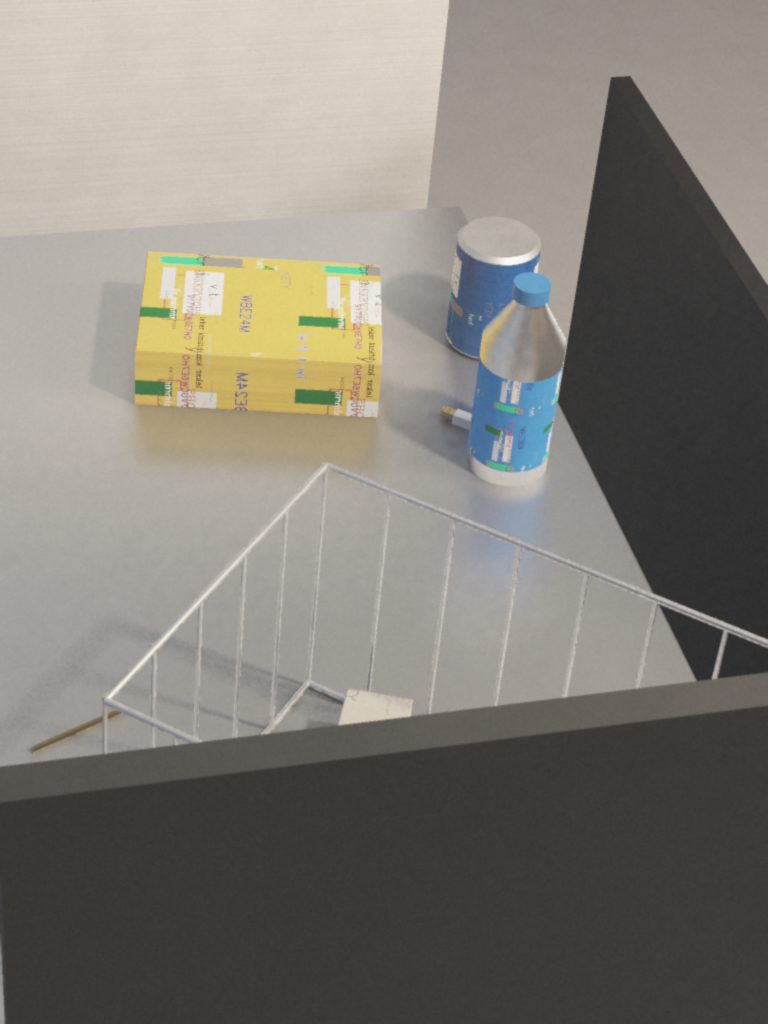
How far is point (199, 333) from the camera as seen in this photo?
1.868 metres

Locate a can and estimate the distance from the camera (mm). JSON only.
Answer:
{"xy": [486, 276], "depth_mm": 1909}

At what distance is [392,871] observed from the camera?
3.250 feet

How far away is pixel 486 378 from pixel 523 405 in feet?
0.122

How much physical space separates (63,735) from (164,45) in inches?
32.56

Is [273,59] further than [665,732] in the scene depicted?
Yes

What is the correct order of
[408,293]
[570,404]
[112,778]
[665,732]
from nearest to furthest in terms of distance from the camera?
[112,778] → [665,732] → [408,293] → [570,404]

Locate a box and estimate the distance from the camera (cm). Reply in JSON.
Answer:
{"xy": [259, 335], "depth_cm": 187.2}

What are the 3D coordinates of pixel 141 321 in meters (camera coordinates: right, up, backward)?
(-0.207, 0.162, -1.874)

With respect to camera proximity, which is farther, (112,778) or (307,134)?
(307,134)

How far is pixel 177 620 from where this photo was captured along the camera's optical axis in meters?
1.368

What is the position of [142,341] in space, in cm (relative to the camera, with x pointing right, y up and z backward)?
(-20.3, 14.4, -185.2)

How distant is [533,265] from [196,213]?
48.0cm

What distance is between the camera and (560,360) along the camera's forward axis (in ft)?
5.817

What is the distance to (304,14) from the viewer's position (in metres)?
2.144

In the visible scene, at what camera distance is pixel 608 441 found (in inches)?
87.90

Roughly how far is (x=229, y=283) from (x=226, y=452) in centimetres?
17.5

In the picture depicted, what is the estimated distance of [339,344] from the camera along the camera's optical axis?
73.69 inches

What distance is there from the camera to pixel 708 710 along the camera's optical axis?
97.5 cm
